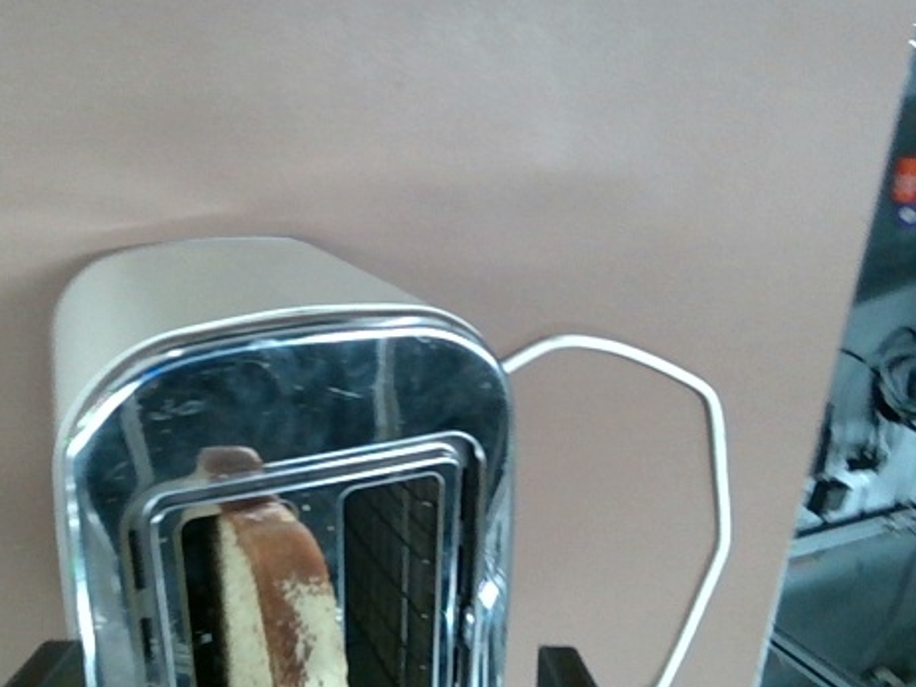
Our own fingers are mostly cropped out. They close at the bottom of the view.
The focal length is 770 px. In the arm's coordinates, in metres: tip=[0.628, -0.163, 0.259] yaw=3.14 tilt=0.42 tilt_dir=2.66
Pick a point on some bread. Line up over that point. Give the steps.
Bread: pixel (283, 678)
Going straight down, the gripper lands at: (276, 585)
Error right in the image: about -0.003 m
Error up in the image: about -0.017 m
Image right, in the arm's axes = (cos(yaw), sin(yaw)) = (cos(3.14), sin(3.14)) = (-1.000, 0.002)
Image up, in the arm's axes = (-sin(yaw), cos(yaw)) = (-0.002, -1.000)
Move = error right * image right + error up * image up = -0.003 * (-1.000, 0.002) + (-0.017) * (-0.002, -1.000) = (0.003, 0.017) m
New position = tip + move = (0.628, -0.163) + (0.003, 0.017) = (0.631, -0.146) m
Length of the move = sqrt(0.003^2 + 0.017^2) = 0.017 m
Already lined up (within 0.02 m)? 0.017 < 0.02, so yes
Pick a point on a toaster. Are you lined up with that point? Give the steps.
Toaster: pixel (157, 331)
Going straight down, the gripper lands at: (276, 585)
Error right in the image: about -0.016 m
Error up in the image: about 0.054 m
Image right, in the arm's axes = (cos(yaw), sin(yaw)) = (cos(3.14), sin(3.14)) = (-1.000, 0.002)
Image up, in the arm's axes = (-sin(yaw), cos(yaw)) = (-0.002, -1.000)
Move = error right * image right + error up * image up = -0.016 * (-1.000, 0.002) + 0.054 * (-0.002, -1.000) = (0.016, -0.054) m
New position = tip + move = (0.628, -0.163) + (0.016, -0.054) = (0.644, -0.217) m
Length of the move = sqrt(0.016^2 + (-0.054)^2) = 0.056 m
Lined up (within 0.02 m)? 0.056 >= 0.02, so no
